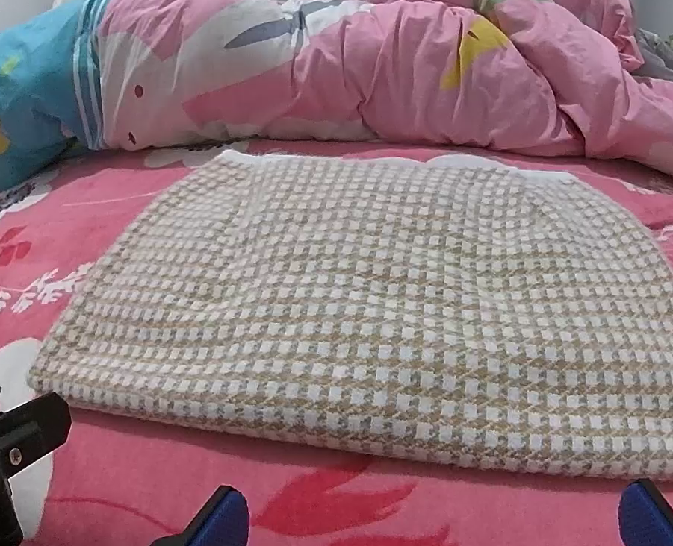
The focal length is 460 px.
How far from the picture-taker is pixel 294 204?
435mm

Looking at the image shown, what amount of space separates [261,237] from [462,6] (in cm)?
48.5

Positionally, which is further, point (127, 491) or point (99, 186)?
point (99, 186)

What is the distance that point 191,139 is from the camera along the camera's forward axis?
75.0cm

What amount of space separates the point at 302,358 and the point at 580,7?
2.831 feet

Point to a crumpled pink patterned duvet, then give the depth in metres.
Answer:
(405, 71), 0.587 metres

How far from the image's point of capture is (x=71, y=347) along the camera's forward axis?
35.8 centimetres

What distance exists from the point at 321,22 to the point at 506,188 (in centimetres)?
38.8

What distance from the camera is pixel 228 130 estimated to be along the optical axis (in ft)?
2.33

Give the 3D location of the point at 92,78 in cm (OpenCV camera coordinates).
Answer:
(-45.9, -37.1, 71.2)

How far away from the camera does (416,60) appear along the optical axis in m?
0.58

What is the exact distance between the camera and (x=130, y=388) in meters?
0.31

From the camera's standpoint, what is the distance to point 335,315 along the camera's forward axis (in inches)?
12.27

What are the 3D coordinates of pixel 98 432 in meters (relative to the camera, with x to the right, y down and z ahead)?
(-0.190, 0.110, 0.309)

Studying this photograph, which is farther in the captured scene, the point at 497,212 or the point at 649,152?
the point at 649,152

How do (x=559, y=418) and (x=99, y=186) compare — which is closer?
(x=559, y=418)

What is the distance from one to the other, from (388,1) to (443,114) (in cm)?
25.1

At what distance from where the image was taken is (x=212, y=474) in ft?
0.90
